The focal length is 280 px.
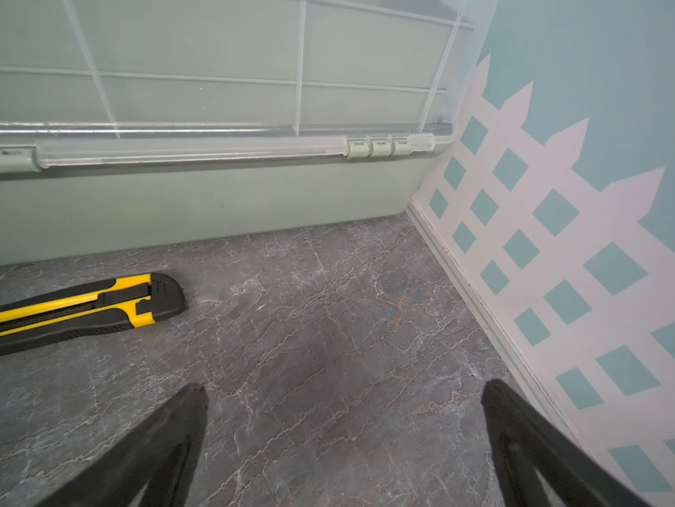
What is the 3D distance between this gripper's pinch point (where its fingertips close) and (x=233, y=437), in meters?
0.136

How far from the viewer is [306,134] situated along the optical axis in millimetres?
216

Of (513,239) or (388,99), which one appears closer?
(388,99)

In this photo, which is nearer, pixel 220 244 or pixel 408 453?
pixel 408 453

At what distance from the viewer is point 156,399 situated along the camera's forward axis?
0.197m

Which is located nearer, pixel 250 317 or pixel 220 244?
pixel 250 317

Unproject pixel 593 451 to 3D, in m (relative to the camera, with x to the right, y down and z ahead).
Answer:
(0.244, 0.176, 0.270)

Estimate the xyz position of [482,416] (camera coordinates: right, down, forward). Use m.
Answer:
(0.117, 0.122, 0.229)

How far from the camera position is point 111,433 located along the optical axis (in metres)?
0.182

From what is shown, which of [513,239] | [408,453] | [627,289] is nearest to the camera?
[408,453]

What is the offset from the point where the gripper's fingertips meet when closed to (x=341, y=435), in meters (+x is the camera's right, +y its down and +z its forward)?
(0.000, 0.071, 0.107)

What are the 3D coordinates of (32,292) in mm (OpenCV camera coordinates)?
(-235, 28, 224)

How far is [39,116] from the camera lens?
0.161 m

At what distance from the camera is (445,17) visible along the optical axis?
0.206 m

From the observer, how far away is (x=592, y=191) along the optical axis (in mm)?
236

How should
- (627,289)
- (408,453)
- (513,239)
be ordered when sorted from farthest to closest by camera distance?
(513,239) > (627,289) > (408,453)

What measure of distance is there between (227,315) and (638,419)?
1.150ft

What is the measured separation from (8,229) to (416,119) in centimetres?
31.8

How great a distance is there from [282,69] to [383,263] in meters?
0.193

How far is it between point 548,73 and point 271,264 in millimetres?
304

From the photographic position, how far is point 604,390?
252 millimetres

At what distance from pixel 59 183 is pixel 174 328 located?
0.380 ft

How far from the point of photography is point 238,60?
6.95 inches

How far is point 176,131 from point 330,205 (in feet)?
0.477

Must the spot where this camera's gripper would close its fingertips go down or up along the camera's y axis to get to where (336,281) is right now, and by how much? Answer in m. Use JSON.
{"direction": "up", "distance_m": 0.023}

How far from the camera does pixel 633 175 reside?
210 millimetres

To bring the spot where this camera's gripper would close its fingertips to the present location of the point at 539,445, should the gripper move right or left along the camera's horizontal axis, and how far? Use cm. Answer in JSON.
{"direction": "right", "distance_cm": 4.5}
